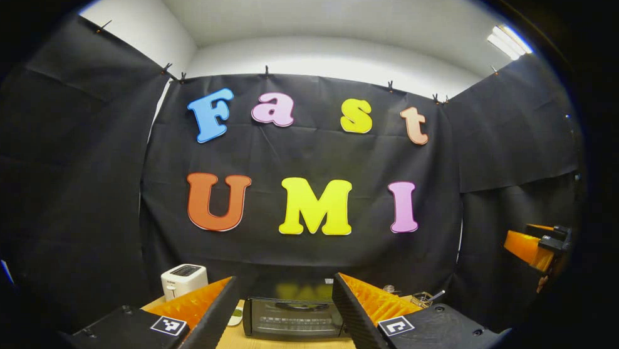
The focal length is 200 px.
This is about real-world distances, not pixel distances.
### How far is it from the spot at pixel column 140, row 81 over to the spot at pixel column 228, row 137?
roughly 0.658 m

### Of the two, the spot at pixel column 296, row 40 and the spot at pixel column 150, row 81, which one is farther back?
The spot at pixel column 296, row 40 is the more distant one.

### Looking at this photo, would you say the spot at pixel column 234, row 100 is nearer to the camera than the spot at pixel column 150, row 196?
no

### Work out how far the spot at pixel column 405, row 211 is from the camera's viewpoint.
The spot at pixel column 405, row 211 sits about 0.897 m away.

